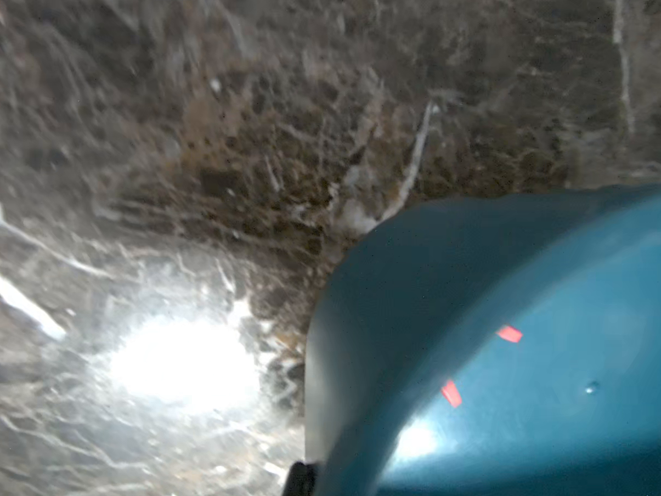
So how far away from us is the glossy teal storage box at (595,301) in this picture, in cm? roughly 13.2 cm
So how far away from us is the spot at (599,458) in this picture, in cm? roughly 15.8 cm
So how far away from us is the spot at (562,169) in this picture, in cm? roughly 16.6 cm
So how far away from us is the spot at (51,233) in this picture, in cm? roughly 10.6 cm
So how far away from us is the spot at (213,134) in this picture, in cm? roughly 11.3 cm
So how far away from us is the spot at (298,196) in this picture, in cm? roughly 12.8 cm
